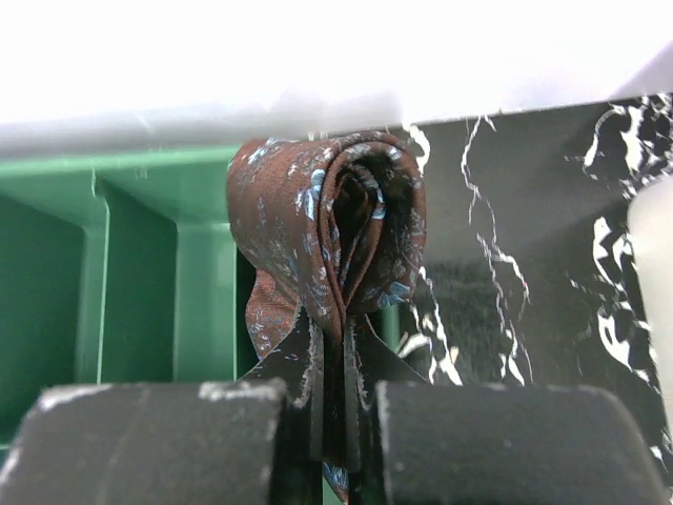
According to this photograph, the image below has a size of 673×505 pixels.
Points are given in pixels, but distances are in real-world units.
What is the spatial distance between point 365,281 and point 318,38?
0.101 meters

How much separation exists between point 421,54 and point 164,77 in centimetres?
11.2

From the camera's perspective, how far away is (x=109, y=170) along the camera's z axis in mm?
175

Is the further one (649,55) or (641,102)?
(641,102)

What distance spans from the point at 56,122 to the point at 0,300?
3.58 inches

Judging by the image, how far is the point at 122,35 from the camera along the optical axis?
148mm

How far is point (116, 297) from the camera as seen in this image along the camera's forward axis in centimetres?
19.1

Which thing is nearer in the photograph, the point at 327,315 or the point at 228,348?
the point at 327,315

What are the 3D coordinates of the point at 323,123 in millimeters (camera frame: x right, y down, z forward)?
(-10, -77, 238)

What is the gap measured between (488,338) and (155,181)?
18.8 centimetres

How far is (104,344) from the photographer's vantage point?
0.183 metres

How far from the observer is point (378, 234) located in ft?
0.400

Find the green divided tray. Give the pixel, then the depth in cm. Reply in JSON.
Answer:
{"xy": [137, 274], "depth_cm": 20.7}

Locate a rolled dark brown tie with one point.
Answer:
[326,226]

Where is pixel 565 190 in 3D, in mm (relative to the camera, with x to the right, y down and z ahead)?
(129, -38, 235)

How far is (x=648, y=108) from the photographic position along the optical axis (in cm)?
23.8

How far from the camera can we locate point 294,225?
10.9cm

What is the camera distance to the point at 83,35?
5.78 inches
